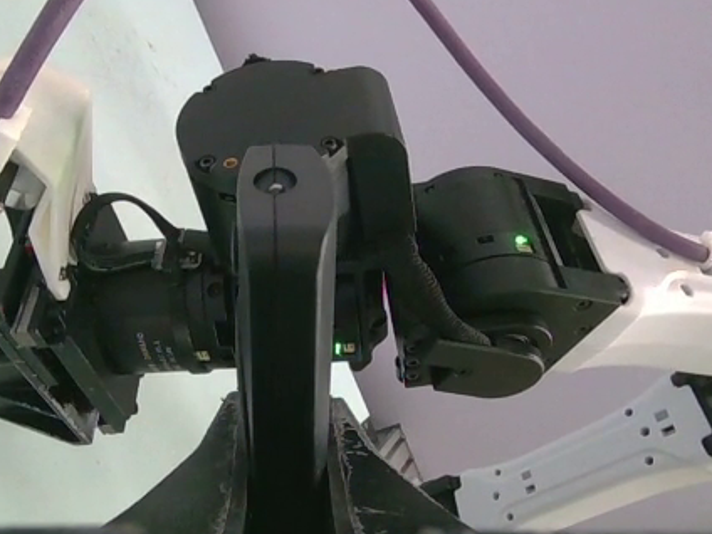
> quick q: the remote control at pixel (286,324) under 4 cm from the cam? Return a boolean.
False
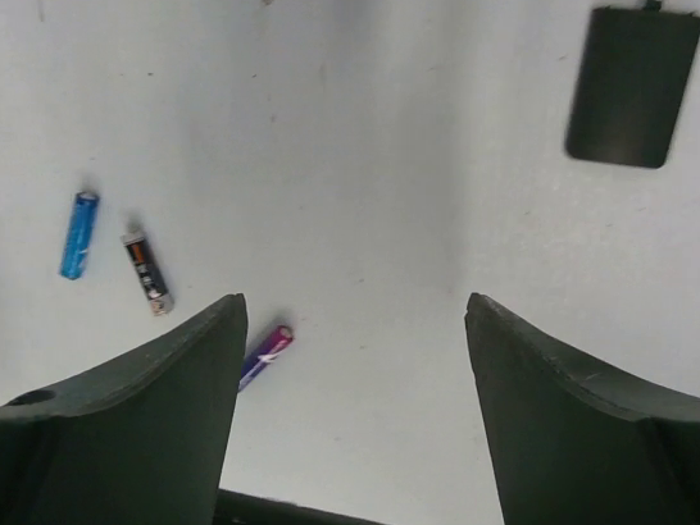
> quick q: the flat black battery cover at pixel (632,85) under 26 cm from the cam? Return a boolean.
True
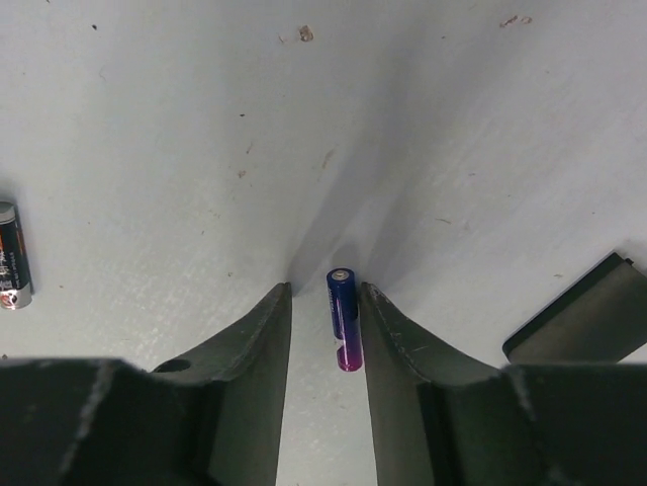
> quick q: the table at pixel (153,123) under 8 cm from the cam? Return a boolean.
False
